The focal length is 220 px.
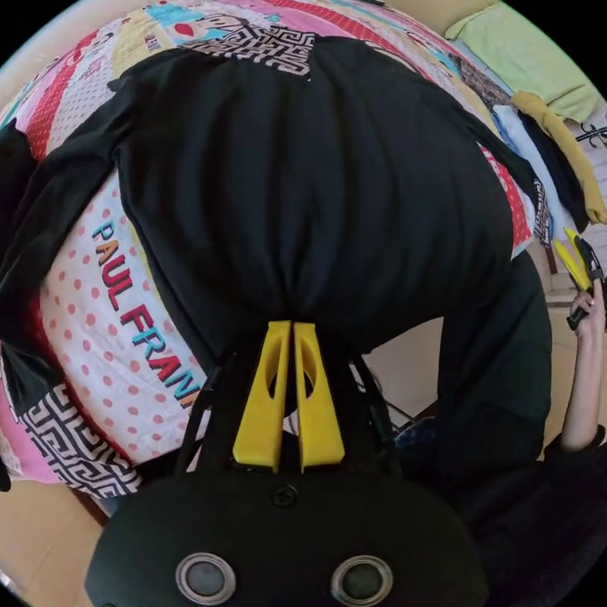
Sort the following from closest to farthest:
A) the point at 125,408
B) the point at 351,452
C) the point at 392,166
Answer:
the point at 351,452, the point at 125,408, the point at 392,166

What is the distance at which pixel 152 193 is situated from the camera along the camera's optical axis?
12.7cm

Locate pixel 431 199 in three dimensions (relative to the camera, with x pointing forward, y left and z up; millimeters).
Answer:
(186, -128, 107)

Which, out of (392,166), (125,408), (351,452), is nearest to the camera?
(351,452)

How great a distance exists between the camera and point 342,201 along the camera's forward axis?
0.539ft

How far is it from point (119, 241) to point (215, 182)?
90 millimetres

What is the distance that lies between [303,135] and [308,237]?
4.13 inches

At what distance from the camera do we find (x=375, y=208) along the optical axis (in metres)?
0.173

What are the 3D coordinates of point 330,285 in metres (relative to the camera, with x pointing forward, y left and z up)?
(0.165, -0.020, 0.014)

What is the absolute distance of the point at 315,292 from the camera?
164 mm

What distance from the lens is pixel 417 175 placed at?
0.611ft

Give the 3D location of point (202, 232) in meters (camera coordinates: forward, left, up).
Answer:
(0.138, 0.069, 0.050)

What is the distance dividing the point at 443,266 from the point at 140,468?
0.367 m

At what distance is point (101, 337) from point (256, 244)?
141 millimetres

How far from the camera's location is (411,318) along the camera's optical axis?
211 mm

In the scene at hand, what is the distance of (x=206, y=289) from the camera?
0.137 m

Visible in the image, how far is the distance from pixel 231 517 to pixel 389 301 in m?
0.186

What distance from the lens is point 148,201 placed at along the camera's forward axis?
4.95 inches

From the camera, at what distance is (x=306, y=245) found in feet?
0.518

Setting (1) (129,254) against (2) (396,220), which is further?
(2) (396,220)

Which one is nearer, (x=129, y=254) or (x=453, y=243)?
(x=129, y=254)

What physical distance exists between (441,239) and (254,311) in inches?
7.42

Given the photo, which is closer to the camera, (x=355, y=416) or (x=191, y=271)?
(x=355, y=416)
